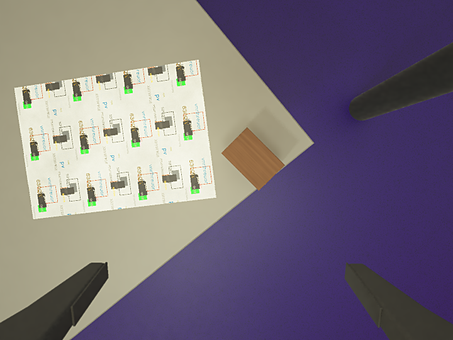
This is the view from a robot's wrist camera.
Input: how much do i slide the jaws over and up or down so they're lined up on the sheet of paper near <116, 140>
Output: left 17.2 cm; up 1.2 cm
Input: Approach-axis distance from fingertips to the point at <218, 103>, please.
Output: approximately 35.9 cm
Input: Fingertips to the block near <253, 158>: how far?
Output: approximately 28.2 cm
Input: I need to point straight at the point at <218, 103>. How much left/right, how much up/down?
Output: left 1.3 cm; up 6.8 cm
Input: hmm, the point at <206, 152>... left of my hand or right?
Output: left
